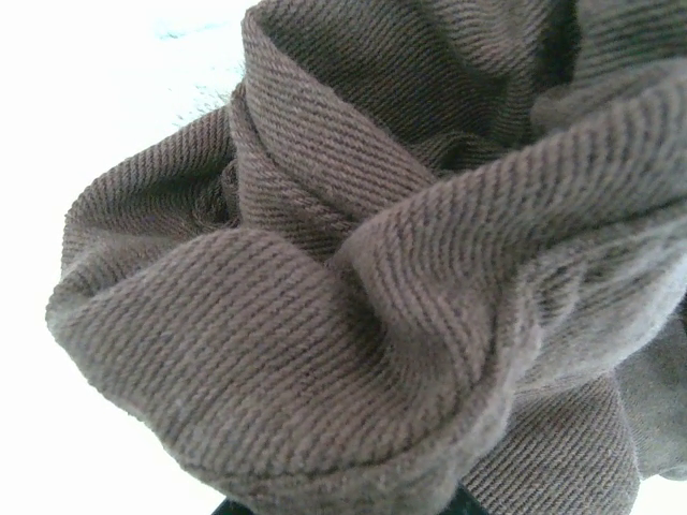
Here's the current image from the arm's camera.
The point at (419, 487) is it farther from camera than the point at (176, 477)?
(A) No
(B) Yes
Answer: (A)
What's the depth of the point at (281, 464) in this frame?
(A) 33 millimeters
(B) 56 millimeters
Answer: (B)
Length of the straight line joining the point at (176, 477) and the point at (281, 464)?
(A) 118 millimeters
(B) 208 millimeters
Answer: (A)
